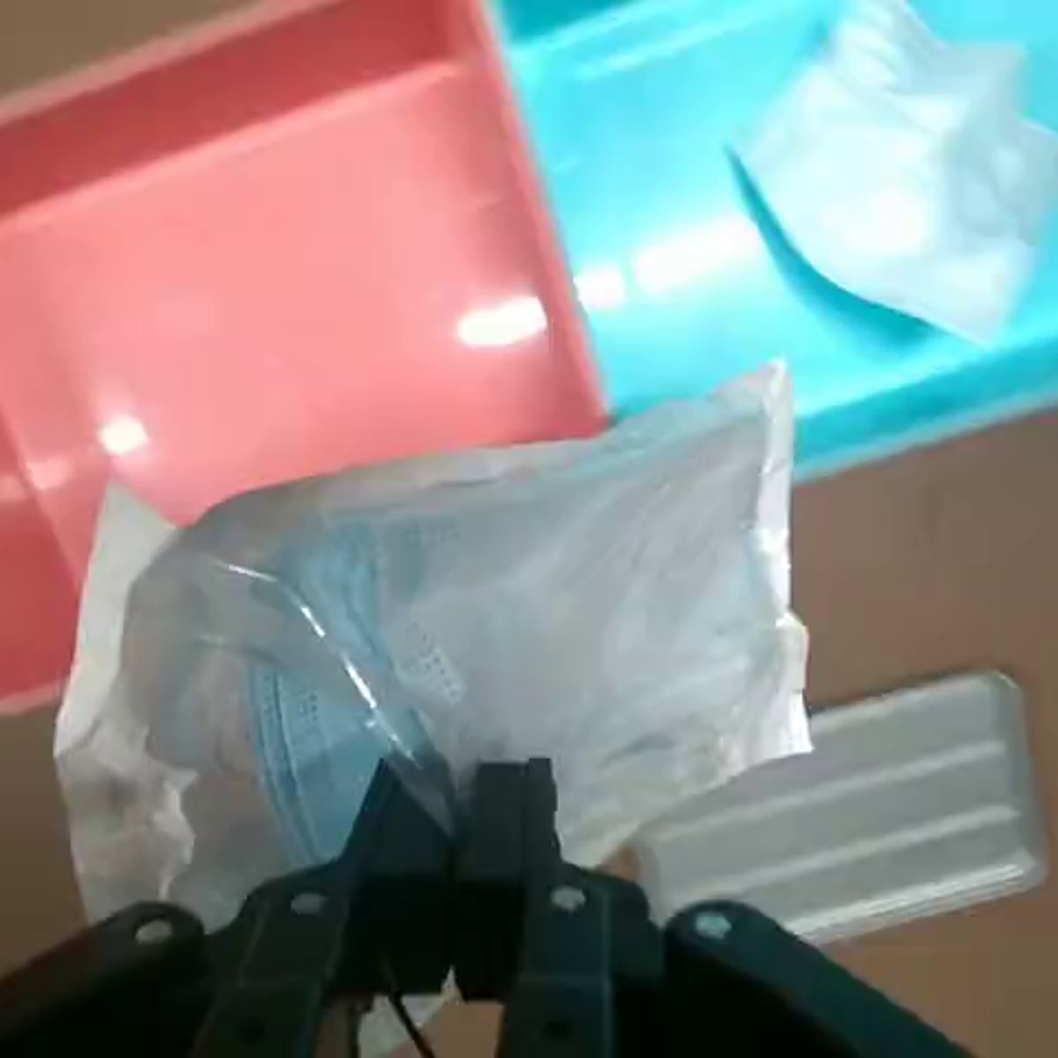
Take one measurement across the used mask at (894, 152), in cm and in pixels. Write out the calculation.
Real span ≈ 14.5 cm
Opposite edges: (780, 97), (1042, 224)
Span in the image = √((1042 − 780)² + (224 − 97)²) = 291 px
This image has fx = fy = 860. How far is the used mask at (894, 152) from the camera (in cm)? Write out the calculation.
Distance = focal length × real span ÷ span in the image = 860 × 14.5 ÷ 291 = 42.9 cm
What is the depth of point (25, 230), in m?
0.451
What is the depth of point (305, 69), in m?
0.400
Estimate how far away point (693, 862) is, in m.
0.517
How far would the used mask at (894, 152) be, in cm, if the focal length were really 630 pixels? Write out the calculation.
Distance = focal length × real span ÷ span in the image = 630 × 14.5 ÷ 291 = 31.4 cm
